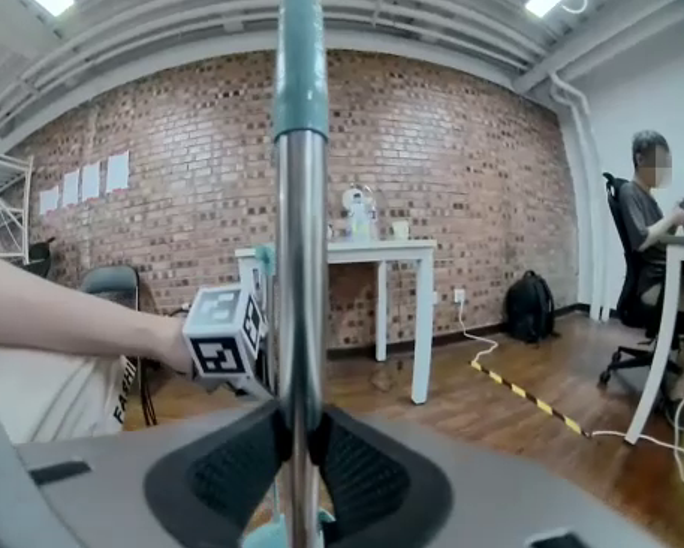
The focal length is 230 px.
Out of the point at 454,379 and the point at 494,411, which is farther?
the point at 454,379

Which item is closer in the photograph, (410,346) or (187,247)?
(187,247)

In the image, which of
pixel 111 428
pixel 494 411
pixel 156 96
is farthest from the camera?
pixel 156 96

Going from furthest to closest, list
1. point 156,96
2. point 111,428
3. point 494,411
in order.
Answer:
1. point 156,96
2. point 494,411
3. point 111,428

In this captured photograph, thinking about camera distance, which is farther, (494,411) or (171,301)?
(171,301)

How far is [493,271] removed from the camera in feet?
5.782

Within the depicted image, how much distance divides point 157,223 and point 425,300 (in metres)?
1.697

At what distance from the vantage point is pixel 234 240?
1.340 m

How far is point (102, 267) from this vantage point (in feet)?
3.338

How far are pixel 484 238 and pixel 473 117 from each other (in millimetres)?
1079

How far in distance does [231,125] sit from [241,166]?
34.5 centimetres

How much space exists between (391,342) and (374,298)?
34.8cm

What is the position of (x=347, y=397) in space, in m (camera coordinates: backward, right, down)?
(-1.076, 0.046, 0.633)

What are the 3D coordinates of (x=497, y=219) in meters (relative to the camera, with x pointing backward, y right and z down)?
(-1.756, 1.322, -0.460)

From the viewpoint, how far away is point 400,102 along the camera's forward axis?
153.9 centimetres

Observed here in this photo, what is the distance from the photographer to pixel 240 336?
0.211 metres

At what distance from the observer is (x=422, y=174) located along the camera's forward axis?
5.208 feet

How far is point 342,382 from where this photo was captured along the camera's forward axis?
122.3 cm

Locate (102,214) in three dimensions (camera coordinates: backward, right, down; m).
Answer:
(-1.102, -1.771, -0.484)

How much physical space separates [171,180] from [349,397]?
1779mm

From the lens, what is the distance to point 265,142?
4.427 ft

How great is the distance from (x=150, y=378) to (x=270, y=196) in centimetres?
149.1

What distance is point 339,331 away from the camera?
1.499 m
